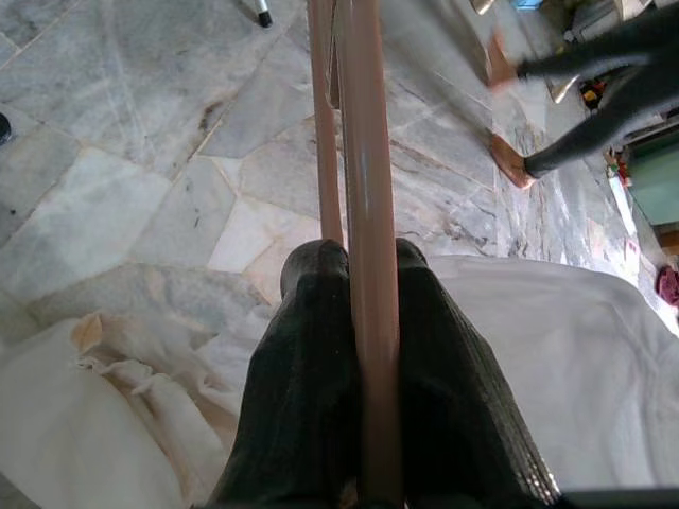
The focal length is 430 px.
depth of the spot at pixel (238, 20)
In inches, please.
38.8 in
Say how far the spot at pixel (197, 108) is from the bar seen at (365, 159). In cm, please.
92.3 cm
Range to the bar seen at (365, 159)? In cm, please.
6.4 cm
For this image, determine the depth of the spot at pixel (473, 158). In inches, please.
54.0 in
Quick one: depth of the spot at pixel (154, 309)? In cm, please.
78.3 cm
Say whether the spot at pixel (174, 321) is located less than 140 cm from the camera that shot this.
Yes
